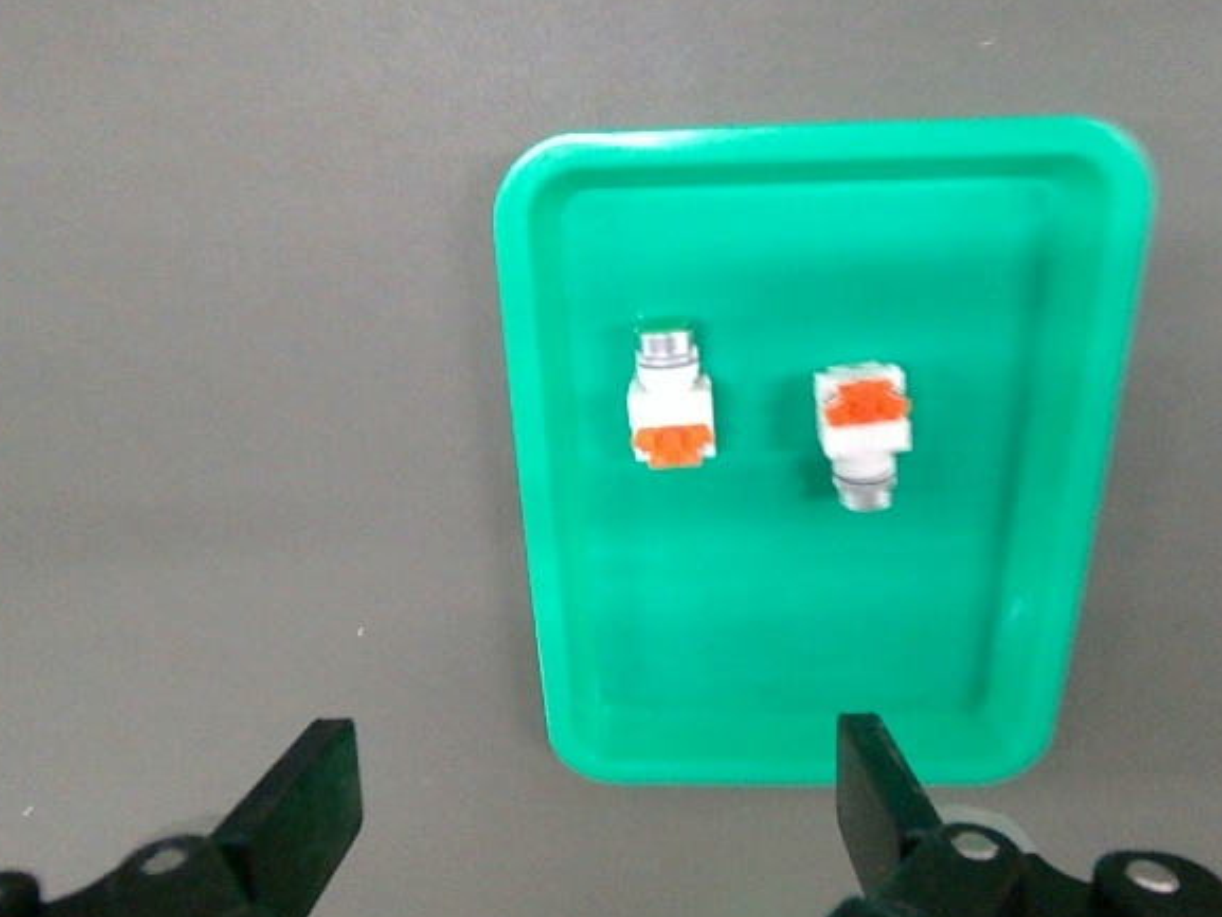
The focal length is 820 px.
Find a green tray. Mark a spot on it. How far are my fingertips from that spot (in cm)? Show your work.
Where the fingertips would meet: pixel (600, 770), depth ≈ 16.4 cm
Green tray: pixel (1070, 198), depth ≈ 34.2 cm
Forward = object depth − fingertip depth = 34.2 − 16.4 = 17.8 cm
Right of the fingertips ≈ 18.6 cm
Down from the fingertips ≈ -17.2 cm
Total distance = √(forward² + right² + down²) = √(17.8² + 18.6² + (-17.2)²) = 31.0 cm
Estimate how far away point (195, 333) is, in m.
0.394
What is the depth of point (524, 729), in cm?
47.4
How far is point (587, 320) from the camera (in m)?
0.382
